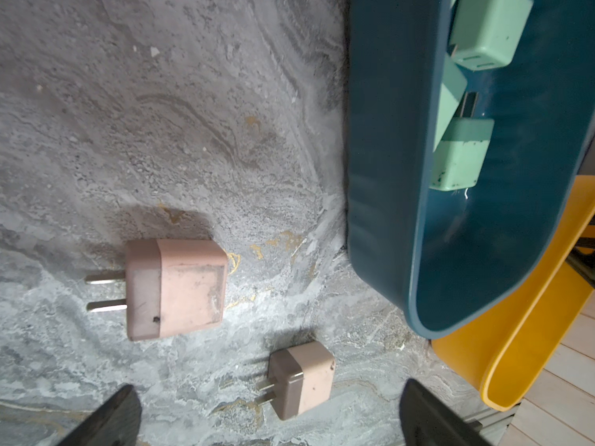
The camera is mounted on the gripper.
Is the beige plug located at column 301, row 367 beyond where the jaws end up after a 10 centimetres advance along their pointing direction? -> Nope
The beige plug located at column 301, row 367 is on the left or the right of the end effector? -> Right
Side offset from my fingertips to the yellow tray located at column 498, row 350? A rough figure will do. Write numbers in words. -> Right by twenty centimetres
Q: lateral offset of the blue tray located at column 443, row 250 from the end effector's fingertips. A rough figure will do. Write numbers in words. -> Right by fifteen centimetres
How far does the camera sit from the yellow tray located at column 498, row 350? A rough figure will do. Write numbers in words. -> Twenty-three centimetres
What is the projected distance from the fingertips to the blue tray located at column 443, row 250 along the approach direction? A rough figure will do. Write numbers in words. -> Fourteen centimetres
